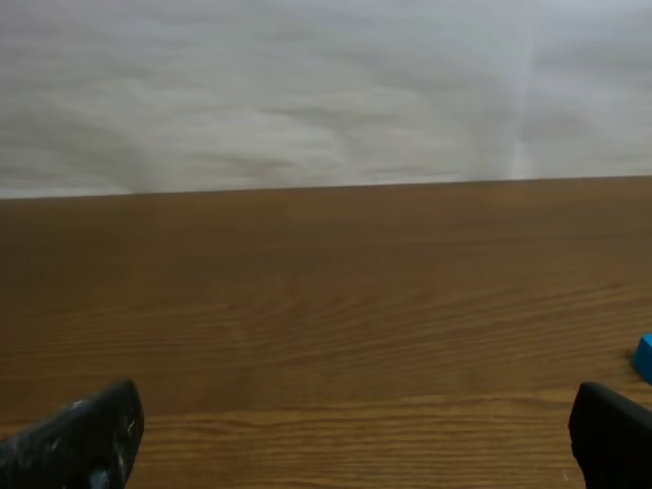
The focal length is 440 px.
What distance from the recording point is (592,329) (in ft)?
1.163

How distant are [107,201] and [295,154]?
0.875ft

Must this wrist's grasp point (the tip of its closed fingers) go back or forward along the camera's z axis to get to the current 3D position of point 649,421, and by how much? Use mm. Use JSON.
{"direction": "back", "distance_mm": 26}

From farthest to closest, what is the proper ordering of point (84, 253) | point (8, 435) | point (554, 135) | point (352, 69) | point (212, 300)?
point (554, 135)
point (352, 69)
point (84, 253)
point (212, 300)
point (8, 435)

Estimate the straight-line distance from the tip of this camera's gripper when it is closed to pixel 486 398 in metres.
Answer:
0.244

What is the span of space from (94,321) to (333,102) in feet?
1.246

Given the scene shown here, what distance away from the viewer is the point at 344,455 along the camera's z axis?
27.4 cm

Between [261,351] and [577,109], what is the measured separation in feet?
1.741

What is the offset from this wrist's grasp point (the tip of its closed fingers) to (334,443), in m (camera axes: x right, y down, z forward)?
(-0.001, 0.092, 0.186)

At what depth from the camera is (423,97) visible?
57.8cm

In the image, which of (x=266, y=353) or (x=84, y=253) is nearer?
(x=266, y=353)

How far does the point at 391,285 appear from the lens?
1.387ft

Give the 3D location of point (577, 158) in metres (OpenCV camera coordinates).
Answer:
(0.367, -0.126, 0.616)

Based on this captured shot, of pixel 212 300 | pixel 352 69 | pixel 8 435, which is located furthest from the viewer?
pixel 352 69

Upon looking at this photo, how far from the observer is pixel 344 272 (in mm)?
449

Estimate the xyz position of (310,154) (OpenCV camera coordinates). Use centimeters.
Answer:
(-2.1, -12.6, 61.8)

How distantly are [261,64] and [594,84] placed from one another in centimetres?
44.0

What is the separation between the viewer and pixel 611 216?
0.522 metres

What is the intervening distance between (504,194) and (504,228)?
99mm

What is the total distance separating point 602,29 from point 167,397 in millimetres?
634

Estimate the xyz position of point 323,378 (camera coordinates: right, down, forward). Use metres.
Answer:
(-0.001, 0.100, 0.329)

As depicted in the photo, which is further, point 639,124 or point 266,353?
point 639,124

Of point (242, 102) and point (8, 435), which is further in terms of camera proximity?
point (242, 102)

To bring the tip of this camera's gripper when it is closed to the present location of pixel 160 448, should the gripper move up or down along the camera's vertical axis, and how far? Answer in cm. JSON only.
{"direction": "down", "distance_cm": 9.5}

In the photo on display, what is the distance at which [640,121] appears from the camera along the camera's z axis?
0.587 meters

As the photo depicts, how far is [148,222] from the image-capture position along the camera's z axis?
56.6cm

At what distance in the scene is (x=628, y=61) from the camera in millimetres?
548
